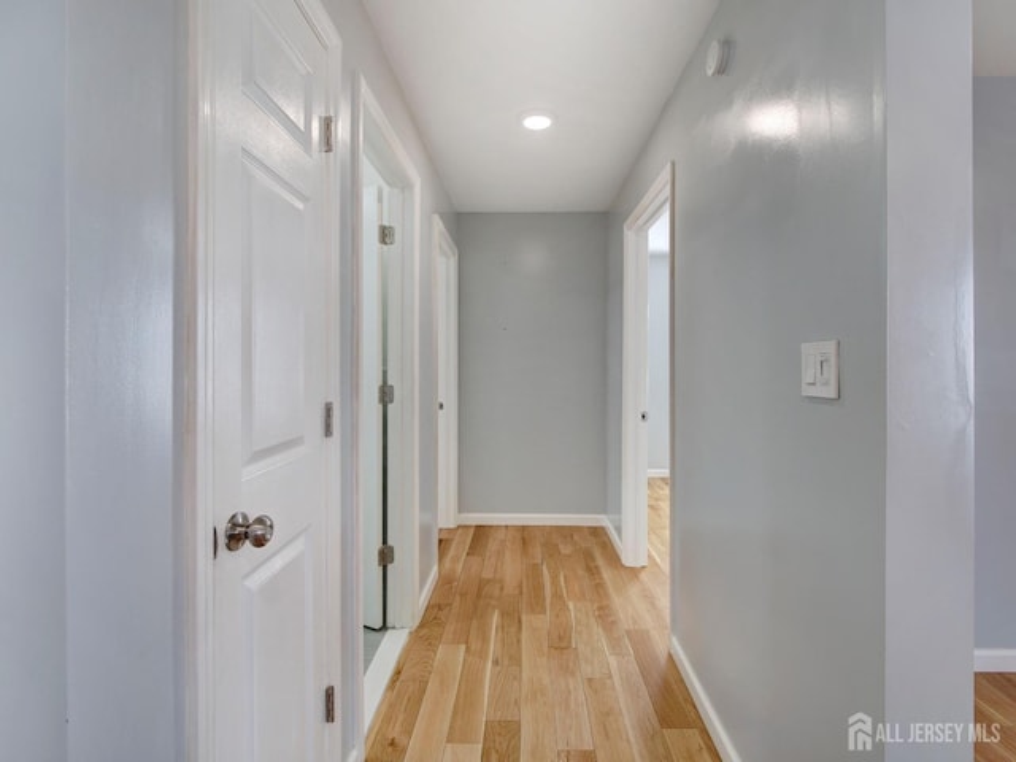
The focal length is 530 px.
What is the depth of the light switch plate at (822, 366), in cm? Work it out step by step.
Opposite edges: (820, 341), (820, 398)
Actual span ≈ 12.0 cm
Span in pixels = 398 - 341 = 57 px
Distance = focal length · actual span / span in pixels = 530 · 12.0 / 57 = 111.6 cm
